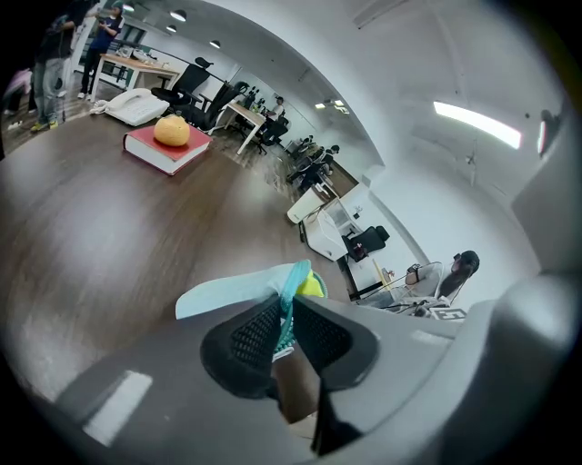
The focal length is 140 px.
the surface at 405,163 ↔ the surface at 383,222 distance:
1.64m
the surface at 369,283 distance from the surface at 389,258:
0.61m
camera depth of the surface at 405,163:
2.45m
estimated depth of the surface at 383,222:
2.53m
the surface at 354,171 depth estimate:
3.46m
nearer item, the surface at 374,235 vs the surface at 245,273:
the surface at 245,273
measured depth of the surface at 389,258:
2.18m
